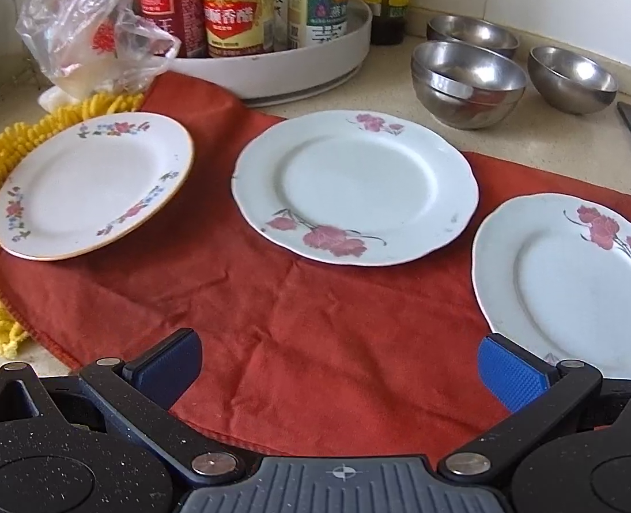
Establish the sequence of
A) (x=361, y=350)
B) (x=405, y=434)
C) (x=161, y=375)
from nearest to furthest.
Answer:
(x=161, y=375) < (x=405, y=434) < (x=361, y=350)

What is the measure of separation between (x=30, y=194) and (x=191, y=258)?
162 mm

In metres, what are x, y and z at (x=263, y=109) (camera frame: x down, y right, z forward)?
(-0.143, -0.052, 0.402)

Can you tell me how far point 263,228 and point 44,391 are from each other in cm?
19.9

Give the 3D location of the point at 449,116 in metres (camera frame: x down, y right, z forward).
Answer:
(-0.126, 0.119, 0.360)

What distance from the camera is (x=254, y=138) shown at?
0.361 meters

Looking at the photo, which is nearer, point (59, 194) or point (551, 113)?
point (59, 194)

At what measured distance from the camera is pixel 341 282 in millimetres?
261

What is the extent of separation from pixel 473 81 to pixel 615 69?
0.305 m

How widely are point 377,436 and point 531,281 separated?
0.462 ft

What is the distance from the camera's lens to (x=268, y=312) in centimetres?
24.7

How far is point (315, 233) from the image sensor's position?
270mm

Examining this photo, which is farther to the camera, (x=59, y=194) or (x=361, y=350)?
(x=59, y=194)

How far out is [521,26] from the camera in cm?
50.0

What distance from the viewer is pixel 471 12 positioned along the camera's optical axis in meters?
0.513

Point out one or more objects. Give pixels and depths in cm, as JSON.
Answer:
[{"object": "plates", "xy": [355, 188], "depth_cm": 31.1}]

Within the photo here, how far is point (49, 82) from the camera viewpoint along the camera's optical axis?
18.42 inches

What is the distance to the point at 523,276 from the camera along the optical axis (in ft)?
0.830
